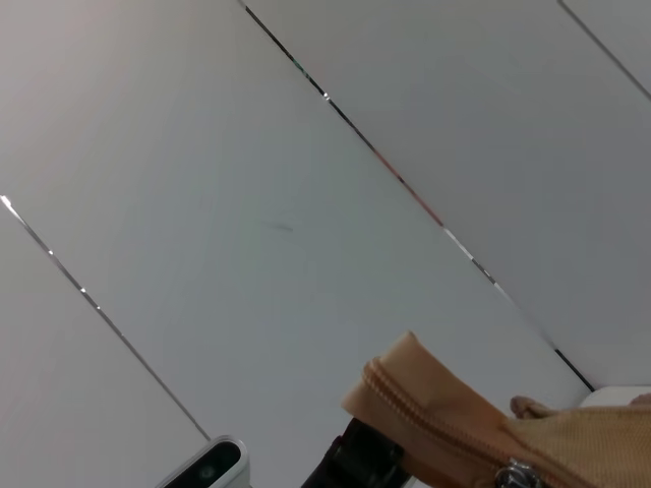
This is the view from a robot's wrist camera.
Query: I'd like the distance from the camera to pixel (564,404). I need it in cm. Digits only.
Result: 80.4
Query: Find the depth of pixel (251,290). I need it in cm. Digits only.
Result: 76.8
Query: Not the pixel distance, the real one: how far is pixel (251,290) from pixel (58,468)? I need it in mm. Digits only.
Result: 295
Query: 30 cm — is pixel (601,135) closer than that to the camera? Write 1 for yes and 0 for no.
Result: 0
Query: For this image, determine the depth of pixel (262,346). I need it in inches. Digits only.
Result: 30.0
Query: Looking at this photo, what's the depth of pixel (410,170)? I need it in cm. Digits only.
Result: 79.0
